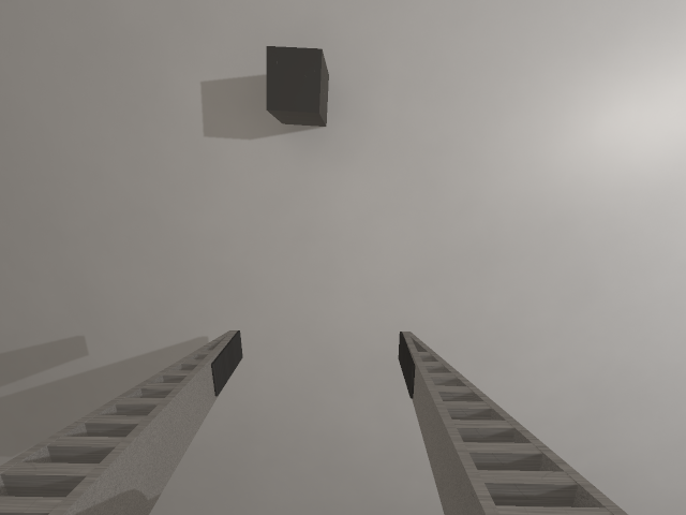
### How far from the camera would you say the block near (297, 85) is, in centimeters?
Approximately 14.4 cm.

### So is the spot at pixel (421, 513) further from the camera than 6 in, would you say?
Yes

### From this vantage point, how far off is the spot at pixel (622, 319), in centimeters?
About 19.9 cm.

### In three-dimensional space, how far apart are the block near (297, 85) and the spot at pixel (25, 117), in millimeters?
It comes to 205 mm.

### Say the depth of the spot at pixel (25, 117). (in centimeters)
Around 18.9 cm.

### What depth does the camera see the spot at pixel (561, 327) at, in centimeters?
Its depth is about 20.4 cm.

